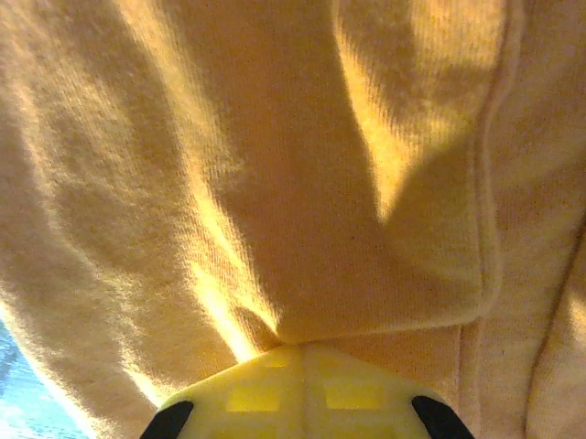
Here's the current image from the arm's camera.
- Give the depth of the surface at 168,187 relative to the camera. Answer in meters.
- It's roughly 0.083 m from the lens.
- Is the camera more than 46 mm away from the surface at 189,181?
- Yes.
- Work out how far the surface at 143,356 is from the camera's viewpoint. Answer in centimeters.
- Roughly 10.6 cm.
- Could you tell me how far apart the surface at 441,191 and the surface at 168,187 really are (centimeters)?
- 6.1 cm or so.
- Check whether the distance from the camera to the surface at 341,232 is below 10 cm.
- Yes.
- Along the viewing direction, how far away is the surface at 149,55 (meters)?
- About 0.071 m from the camera.
